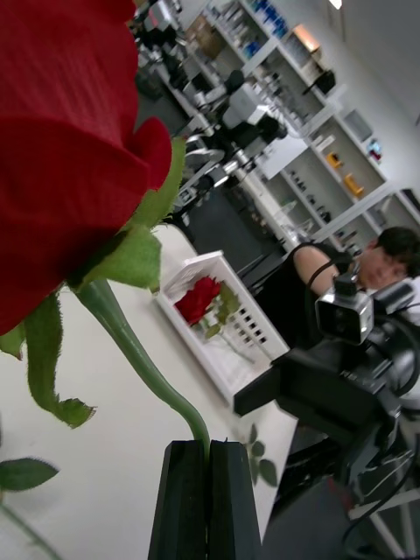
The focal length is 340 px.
farther one between the surface at [312, 508] and the surface at [371, 81]	the surface at [371, 81]
the surface at [116, 471] range from camera	0.5 m
depth at the surface at [373, 473]	3.1 m
